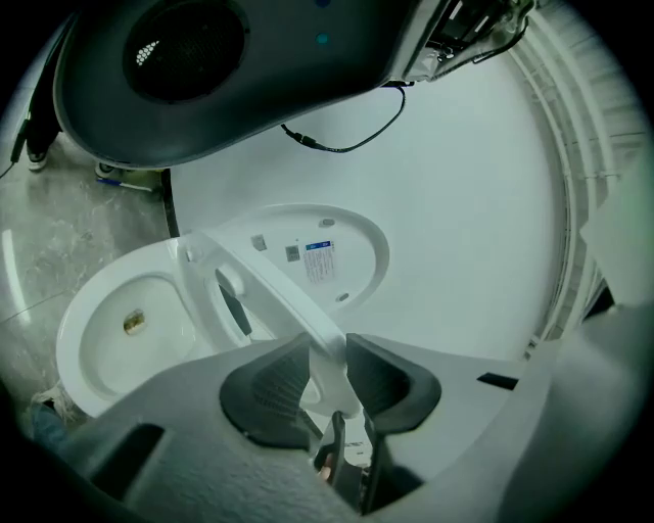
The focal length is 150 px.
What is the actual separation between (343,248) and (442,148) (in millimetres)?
551

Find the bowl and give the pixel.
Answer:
[123, 327]

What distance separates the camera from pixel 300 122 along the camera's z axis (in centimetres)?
42.6

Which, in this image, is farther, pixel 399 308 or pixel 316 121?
pixel 399 308

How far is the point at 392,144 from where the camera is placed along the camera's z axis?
17.04 inches

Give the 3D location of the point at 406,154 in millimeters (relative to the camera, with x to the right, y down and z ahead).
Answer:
(274, -366, 441)

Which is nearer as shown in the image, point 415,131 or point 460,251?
point 415,131

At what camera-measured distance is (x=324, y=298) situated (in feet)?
1.747

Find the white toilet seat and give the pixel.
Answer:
(268, 291)

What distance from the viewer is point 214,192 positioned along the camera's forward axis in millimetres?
486

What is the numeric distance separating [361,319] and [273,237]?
0.458 metres

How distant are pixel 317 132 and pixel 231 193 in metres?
0.378

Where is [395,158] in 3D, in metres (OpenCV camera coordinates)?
(0.235, -0.346, 0.447)

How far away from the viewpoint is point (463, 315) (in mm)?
603

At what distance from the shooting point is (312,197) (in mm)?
493

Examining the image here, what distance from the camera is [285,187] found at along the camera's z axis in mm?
490

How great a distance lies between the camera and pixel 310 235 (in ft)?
1.545

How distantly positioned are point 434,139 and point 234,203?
2.594 ft

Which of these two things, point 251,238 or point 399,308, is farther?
point 399,308
